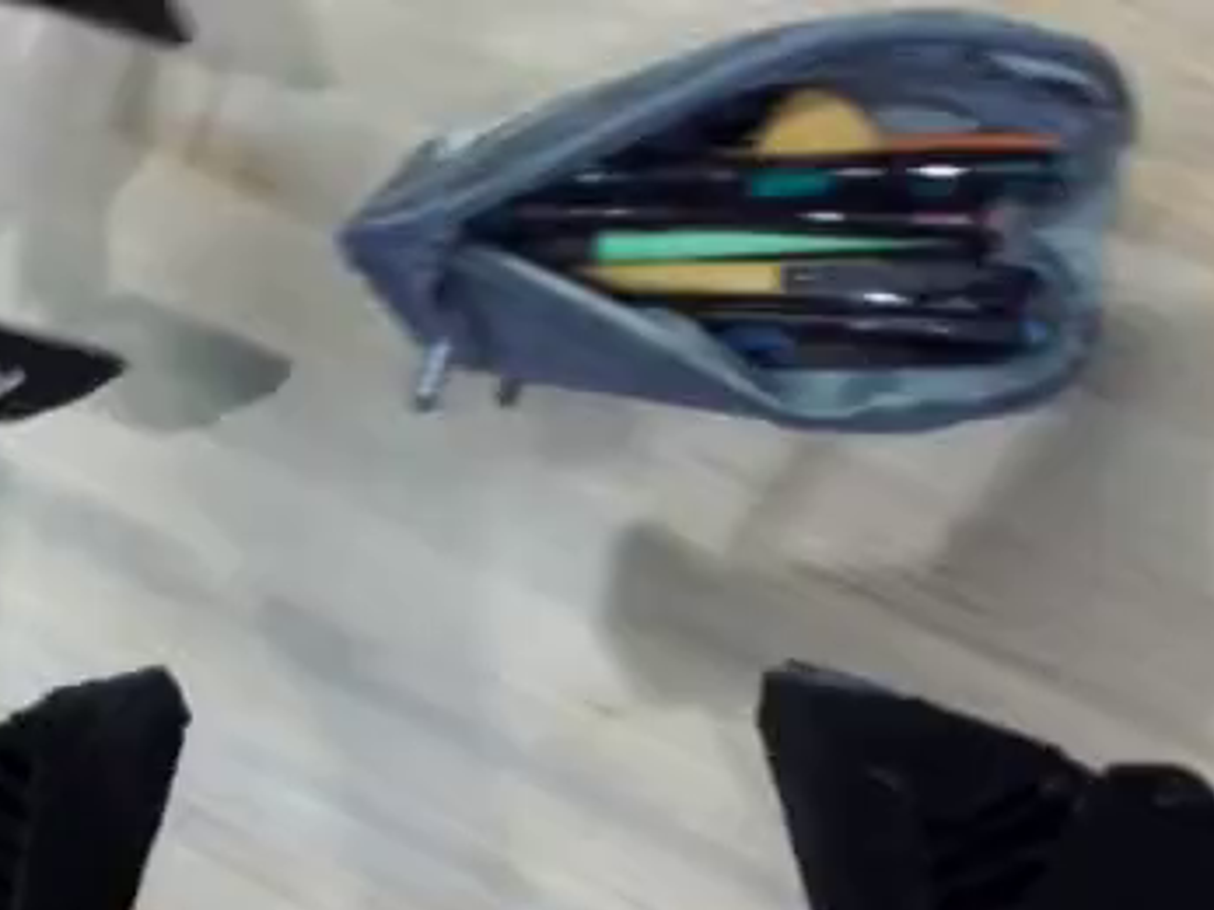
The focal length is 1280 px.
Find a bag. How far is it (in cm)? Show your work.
Location: (946, 71)
Edge pixels: (355, 220), (1110, 220)
Size in the image = 1110 − 355 = 755 px
Actual size ≈ 21.8 cm
Distance = focal length × actual size ÷ size in the image = 1280 × 21.8 ÷ 755 = 37.0 cm
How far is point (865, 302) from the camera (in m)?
0.385
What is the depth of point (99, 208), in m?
0.504
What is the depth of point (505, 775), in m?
0.487
